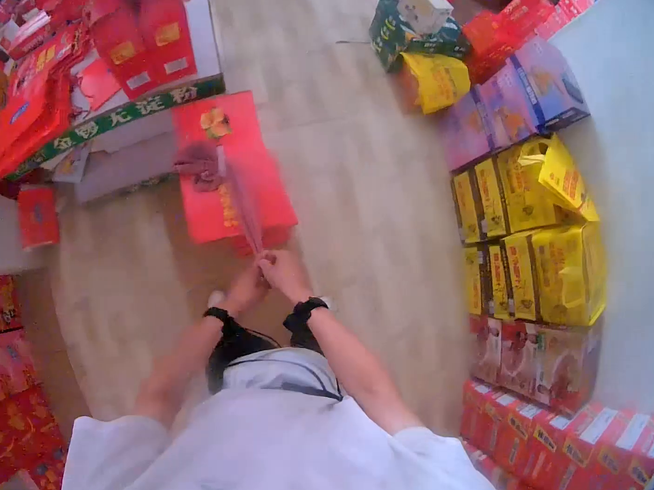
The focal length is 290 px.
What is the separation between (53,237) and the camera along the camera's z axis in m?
1.110

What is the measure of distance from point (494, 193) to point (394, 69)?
39.94 inches

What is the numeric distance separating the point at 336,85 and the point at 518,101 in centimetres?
124.0

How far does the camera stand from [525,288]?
1213mm

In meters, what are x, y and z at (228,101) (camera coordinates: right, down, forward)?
(-0.284, -0.423, 0.734)

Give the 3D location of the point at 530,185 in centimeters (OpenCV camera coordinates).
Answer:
(106.3, -29.2, 118.4)

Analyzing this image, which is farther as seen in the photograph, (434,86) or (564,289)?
(434,86)

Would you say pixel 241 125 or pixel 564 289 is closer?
pixel 241 125

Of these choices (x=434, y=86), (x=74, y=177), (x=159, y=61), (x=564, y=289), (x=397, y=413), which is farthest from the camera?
(x=434, y=86)

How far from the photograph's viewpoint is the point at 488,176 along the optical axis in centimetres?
146.2

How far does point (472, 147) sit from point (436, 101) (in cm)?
35.2

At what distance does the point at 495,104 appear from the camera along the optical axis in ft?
4.126

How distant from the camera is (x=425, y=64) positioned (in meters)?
1.457

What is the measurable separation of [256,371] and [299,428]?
0.595 feet

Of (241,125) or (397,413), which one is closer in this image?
(397,413)

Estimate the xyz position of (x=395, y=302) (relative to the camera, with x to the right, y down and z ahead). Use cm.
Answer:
(43.1, 35.9, 174.1)

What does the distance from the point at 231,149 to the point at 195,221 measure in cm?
21.6

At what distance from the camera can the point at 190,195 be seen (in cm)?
68.1

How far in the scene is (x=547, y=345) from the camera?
1.099 m

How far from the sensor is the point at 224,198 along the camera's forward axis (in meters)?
0.698

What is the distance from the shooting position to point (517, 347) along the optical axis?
1.377 m

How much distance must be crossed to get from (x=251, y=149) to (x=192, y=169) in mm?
172

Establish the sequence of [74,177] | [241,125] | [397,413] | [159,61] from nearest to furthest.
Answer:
[397,413], [159,61], [241,125], [74,177]
